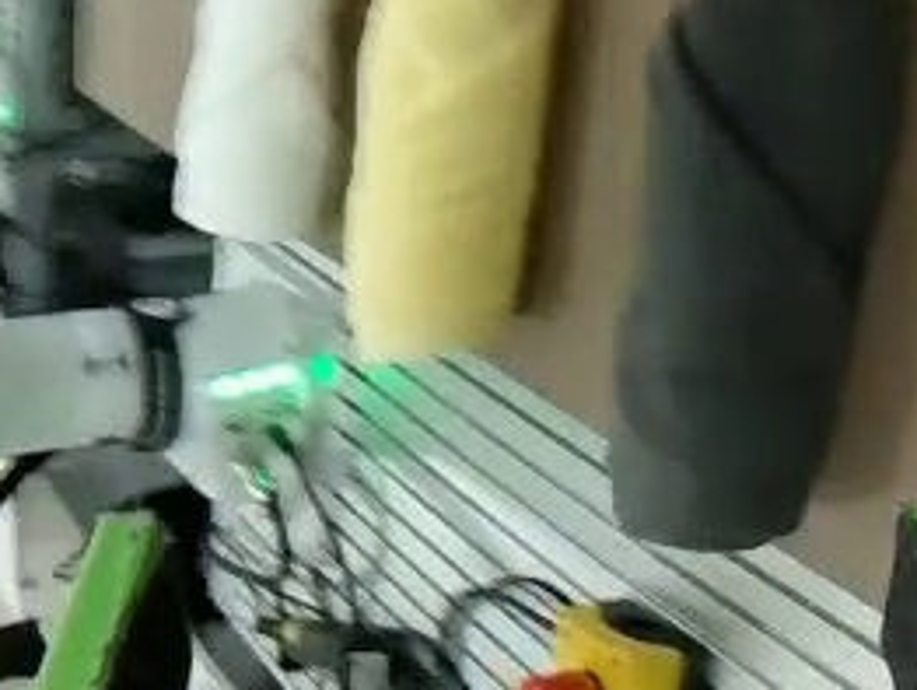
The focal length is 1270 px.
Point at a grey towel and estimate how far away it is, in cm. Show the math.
Location: (764, 222)
Opposite edges: (643, 220), (873, 245)
Size in pixels = sqrt((873 - 643)**2 + (245 - 220)**2) = 231 px
Real size ~ 7.7 cm
Depth = focal length * real size / size in pixels = 1270 * 7.7 / 231 = 42.3 cm
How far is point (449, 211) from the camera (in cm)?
53.9
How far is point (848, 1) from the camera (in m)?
0.377
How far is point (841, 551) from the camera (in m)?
0.447
